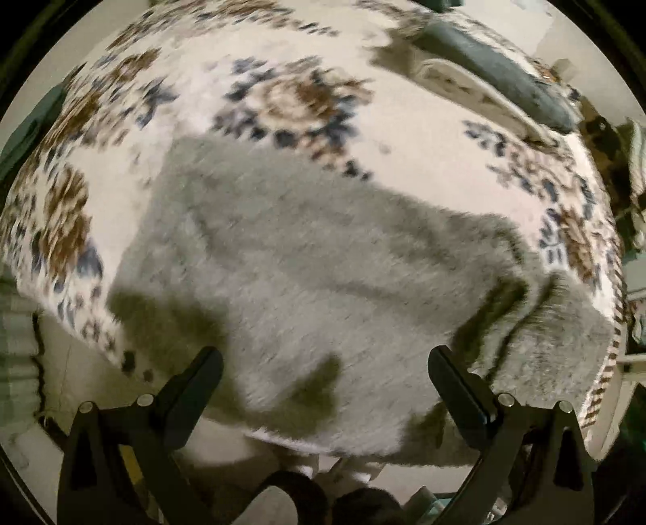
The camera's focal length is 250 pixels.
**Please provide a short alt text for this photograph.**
Two black gripper jaws are positioned over a bed with a plush gray cloth spread across a floral cover.

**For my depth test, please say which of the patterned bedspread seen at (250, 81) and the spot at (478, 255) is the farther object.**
patterned bedspread seen at (250, 81)

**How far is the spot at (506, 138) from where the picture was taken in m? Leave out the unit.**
0.263

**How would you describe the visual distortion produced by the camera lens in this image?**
Wide-angle, fisheye-like curvature

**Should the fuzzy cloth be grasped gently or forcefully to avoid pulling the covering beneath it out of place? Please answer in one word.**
Gently

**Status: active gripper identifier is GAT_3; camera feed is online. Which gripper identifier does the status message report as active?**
GAT_3

